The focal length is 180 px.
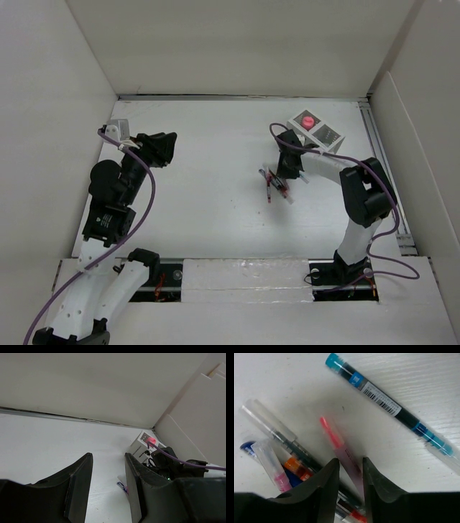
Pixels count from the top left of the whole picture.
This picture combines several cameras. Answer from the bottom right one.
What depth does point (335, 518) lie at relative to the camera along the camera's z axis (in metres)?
0.180

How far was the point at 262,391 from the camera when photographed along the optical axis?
135mm

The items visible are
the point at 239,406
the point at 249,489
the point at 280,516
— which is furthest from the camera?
the point at 249,489

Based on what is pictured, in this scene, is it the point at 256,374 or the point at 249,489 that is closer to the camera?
the point at 256,374

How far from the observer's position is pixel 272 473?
0.507ft

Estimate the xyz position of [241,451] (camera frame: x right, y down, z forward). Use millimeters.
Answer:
(-92, 12, 160)

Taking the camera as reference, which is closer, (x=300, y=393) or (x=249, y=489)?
(x=300, y=393)

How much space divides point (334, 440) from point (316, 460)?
2.7 cm

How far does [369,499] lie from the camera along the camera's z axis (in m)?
0.079

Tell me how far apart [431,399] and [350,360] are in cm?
6.2

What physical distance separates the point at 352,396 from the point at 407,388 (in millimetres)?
39

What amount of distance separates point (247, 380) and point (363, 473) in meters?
0.109

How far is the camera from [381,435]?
0.137 metres

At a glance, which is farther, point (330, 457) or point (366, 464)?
point (330, 457)

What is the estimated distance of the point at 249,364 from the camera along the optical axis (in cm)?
12.8

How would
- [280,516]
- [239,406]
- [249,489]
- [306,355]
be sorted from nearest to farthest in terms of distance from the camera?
[280,516] < [306,355] < [239,406] < [249,489]

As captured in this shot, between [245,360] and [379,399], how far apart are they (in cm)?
9.8

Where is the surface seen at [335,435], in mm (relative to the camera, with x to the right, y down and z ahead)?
(-9, -2, 142)

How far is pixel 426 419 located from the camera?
0.419ft

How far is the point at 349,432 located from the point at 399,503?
10.5 centimetres

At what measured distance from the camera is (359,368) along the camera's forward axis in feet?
0.393

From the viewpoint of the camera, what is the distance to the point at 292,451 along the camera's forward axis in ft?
0.496

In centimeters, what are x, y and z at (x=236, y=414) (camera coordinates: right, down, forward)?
(-8.8, -1.9, 14.6)
